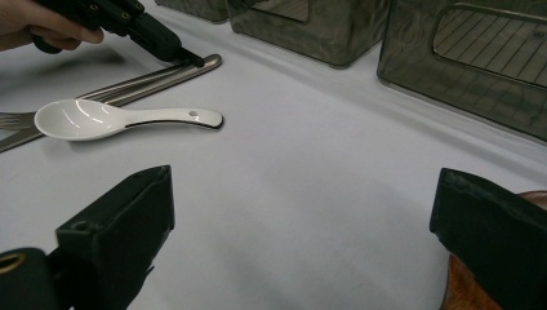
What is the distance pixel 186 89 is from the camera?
0.240m

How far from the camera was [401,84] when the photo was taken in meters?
0.202

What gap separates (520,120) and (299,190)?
0.445 feet

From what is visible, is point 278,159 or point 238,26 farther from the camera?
point 238,26

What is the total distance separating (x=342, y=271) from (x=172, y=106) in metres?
0.176

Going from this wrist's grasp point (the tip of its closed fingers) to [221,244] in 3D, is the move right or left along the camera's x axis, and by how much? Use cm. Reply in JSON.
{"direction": "left", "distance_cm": 3.5}

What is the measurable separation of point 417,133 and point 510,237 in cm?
12.7

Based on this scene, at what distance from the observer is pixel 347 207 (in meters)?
0.148

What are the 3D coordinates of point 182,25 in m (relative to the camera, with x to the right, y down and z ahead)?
(-0.108, -0.157, 0.333)

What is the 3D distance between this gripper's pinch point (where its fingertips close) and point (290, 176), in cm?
5.3

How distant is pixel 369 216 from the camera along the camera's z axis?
143 mm

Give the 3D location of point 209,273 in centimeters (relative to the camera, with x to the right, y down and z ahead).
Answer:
(-3.0, 5.6, 13.3)

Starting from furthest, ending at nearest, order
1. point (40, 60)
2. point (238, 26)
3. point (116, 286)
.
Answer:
point (40, 60) → point (238, 26) → point (116, 286)

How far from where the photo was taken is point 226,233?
146 millimetres

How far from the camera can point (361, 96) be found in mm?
206

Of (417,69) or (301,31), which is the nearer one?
(417,69)

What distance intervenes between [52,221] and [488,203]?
0.209 metres

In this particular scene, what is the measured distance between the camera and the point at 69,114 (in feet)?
0.683

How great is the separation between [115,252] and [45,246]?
0.429ft

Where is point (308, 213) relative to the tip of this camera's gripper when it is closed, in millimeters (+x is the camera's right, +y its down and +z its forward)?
(10, 22, 36)

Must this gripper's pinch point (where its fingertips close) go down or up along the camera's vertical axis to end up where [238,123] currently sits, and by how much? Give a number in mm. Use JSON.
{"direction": "up", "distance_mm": 32}

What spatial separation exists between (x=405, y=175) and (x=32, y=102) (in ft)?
1.044

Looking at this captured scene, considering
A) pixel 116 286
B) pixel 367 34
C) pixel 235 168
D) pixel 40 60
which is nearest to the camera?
pixel 116 286

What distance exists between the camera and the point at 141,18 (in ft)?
0.813

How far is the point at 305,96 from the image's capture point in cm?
21.4

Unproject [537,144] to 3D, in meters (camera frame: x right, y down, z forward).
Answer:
(0.152, -0.007, 0.160)

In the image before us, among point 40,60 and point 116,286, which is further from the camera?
point 40,60
